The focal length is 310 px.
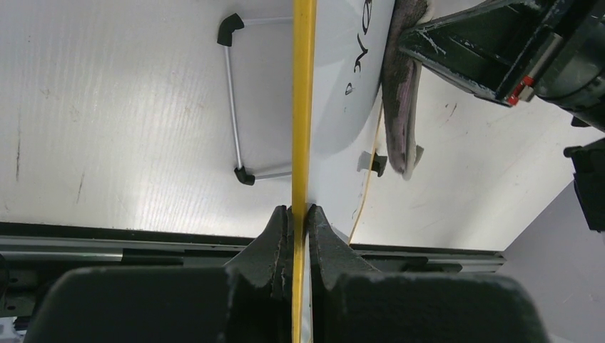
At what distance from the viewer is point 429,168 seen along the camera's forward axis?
431 mm

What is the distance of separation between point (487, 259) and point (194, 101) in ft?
2.473

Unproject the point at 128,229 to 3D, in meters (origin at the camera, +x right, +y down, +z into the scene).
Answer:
(-0.176, 0.055, 0.304)

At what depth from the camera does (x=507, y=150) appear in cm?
48.1

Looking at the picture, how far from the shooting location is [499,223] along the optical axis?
2.073 ft

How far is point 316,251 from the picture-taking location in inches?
3.52

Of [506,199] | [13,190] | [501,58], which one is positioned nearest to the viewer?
[501,58]

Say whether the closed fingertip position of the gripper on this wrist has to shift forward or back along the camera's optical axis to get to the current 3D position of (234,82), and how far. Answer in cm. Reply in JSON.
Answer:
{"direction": "forward", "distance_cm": 10.8}

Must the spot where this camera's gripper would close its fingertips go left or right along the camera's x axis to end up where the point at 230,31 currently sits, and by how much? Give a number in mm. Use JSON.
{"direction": "left", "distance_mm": 56}

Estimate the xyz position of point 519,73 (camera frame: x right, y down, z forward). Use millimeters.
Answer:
(141, -66, 203)

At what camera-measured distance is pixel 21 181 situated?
24.0 centimetres

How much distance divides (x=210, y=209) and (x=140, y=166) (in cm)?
8.4

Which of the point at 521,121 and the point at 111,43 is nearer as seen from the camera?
the point at 111,43

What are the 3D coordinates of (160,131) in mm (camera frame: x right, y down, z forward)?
(-123, -35, 259)

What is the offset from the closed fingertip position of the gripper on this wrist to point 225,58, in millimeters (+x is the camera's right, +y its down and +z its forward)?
(-63, -109, 94)

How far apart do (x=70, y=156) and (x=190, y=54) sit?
12.6 cm

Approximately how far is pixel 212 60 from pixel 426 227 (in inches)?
17.21

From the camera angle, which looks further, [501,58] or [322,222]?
[501,58]

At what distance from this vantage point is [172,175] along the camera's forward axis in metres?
0.287

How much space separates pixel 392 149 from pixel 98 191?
0.253 meters

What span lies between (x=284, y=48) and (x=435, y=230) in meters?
0.431

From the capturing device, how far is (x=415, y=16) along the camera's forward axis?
21.4 cm

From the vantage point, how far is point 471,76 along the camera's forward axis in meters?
0.217

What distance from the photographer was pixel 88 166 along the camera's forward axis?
25.3 centimetres

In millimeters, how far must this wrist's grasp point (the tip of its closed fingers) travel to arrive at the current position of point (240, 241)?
245

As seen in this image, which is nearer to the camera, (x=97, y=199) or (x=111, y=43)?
(x=111, y=43)

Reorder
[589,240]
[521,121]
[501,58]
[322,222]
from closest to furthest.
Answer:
[322,222], [501,58], [521,121], [589,240]
